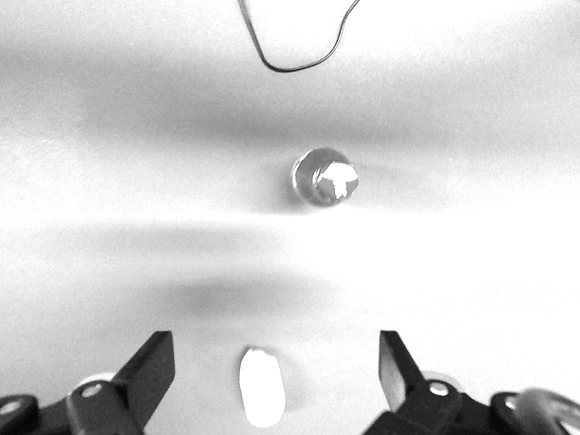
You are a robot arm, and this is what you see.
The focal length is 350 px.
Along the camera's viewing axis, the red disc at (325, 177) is 21.9 cm out.
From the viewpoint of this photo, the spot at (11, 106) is 36.9 cm away.
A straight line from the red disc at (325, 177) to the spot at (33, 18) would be 37.0 cm long.
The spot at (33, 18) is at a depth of 35.9 cm.
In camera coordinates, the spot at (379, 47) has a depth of 38.2 cm.
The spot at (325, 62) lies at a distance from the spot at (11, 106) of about 34.0 cm.
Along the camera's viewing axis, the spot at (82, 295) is 39.9 cm out.
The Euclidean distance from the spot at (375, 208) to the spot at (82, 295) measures 35.2 cm.
